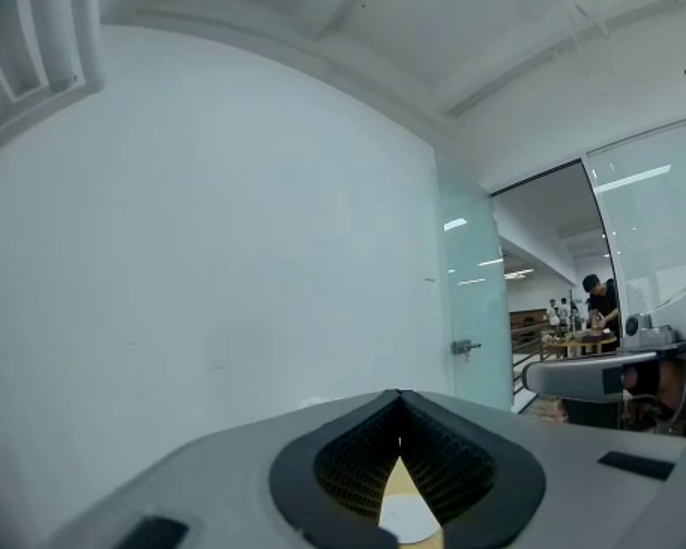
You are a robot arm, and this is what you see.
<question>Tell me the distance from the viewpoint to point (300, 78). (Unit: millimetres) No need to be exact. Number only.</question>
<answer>1068</answer>
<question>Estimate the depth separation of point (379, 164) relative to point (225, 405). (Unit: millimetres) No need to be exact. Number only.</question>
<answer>534</answer>
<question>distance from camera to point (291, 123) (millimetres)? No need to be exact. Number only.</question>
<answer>996</answer>
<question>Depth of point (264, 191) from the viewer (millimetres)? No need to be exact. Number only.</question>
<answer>889</answer>
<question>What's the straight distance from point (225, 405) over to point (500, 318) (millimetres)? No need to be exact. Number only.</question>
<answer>1783</answer>
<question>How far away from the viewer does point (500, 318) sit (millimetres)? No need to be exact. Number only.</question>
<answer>1451</answer>
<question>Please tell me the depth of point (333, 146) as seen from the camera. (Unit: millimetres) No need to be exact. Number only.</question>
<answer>1088</answer>
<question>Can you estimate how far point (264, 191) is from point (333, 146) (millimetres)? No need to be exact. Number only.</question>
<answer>455</answer>
